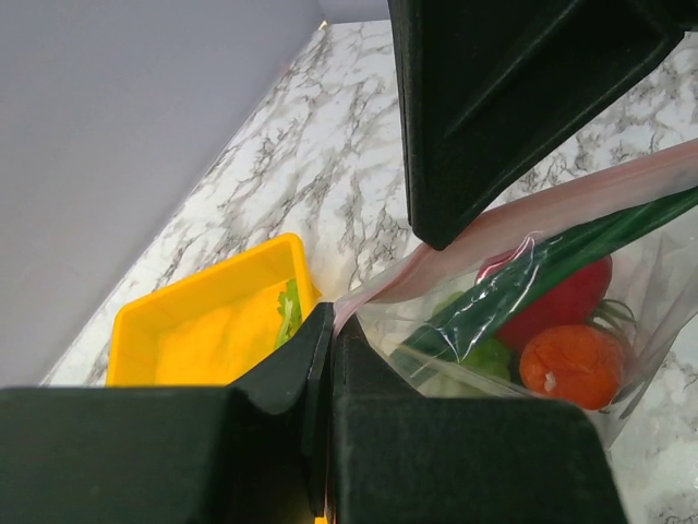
**Question:** I need to know which is nearer the camera, the spot at (x=300, y=95) or the spot at (x=25, y=253). Reply in plain English.
**Answer:** That's the spot at (x=25, y=253).

**Question:** Looking at this photo, what's the depth of the spot at (x=277, y=233)? [mm] No need to be exact. Reply in plain English.
**Answer:** Approximately 575mm.

**Question:** I'd like to know which is nearer the camera: the spot at (x=345, y=142) or the spot at (x=551, y=121). Reply in plain English.
**Answer:** The spot at (x=551, y=121) is nearer.

**Question:** how far is the spot at (x=300, y=95) from the spot at (x=25, y=253) in real life
[mm] No need to be exact. Reply in plain English.
**Answer:** Estimated: 477mm.

**Question:** Which one is closer to the lens, the spot at (x=339, y=246) or the spot at (x=279, y=178), in this image? Reply in plain English.
**Answer:** That would be the spot at (x=339, y=246).

**Question:** The spot at (x=279, y=178) and the spot at (x=277, y=233): distance? [mm] No need to be exact. Reply in plain English.
**Answer:** I get 106mm.

